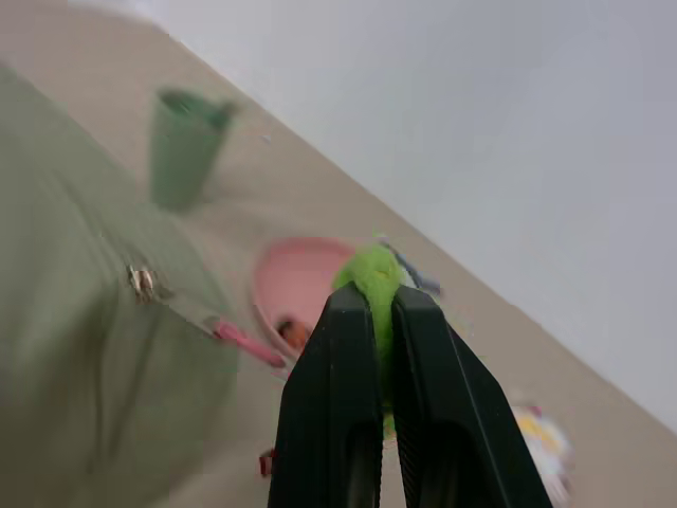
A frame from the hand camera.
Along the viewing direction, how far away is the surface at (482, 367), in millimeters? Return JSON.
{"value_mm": 69}
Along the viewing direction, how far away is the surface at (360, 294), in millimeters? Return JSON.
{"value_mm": 85}
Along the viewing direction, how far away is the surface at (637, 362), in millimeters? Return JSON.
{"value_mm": 574}
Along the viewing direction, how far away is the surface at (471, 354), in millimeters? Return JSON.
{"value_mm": 70}
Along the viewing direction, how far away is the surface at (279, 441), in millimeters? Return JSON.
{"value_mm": 61}
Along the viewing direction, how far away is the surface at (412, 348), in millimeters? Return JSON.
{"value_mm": 71}
